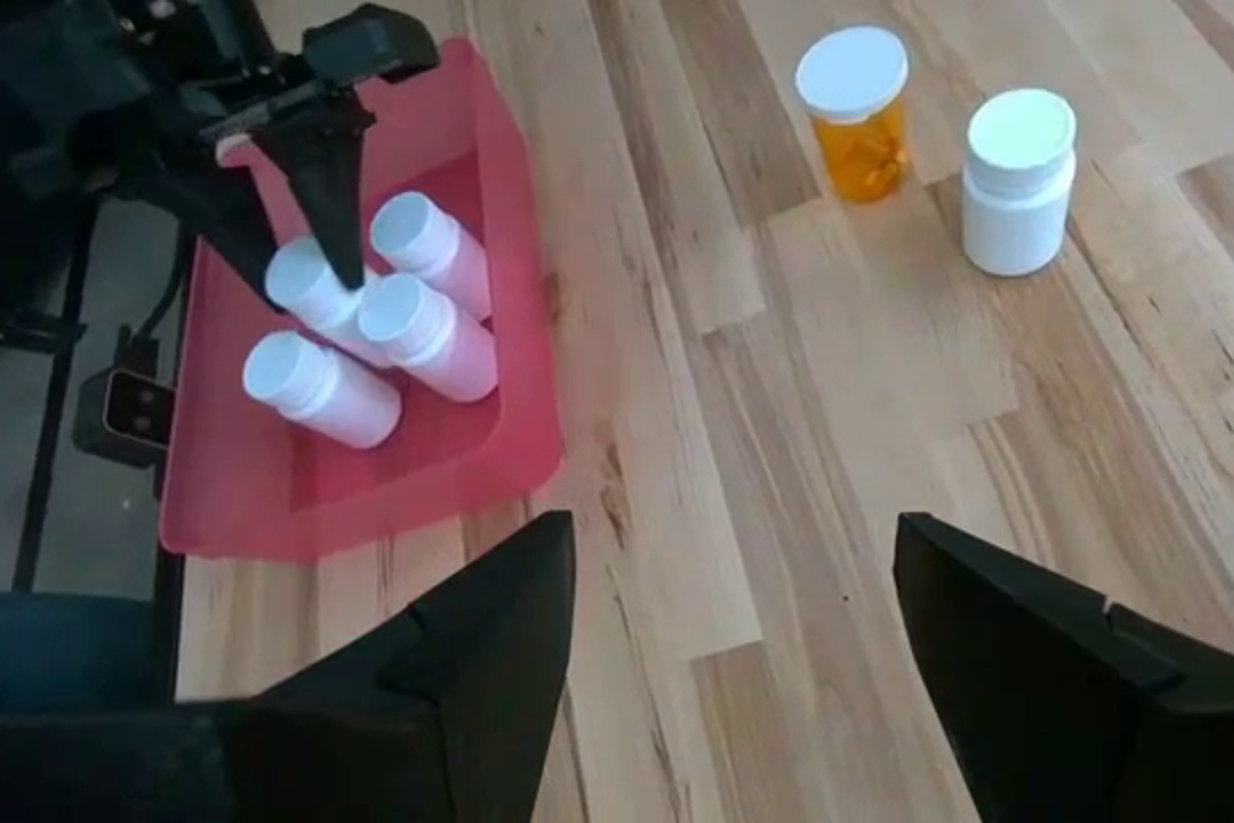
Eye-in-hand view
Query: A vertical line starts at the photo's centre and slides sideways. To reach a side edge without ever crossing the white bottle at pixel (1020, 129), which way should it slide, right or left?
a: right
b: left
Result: b
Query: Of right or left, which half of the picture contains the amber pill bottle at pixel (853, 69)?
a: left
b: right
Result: b
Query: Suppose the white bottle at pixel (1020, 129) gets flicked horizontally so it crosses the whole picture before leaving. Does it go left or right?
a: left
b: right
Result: a
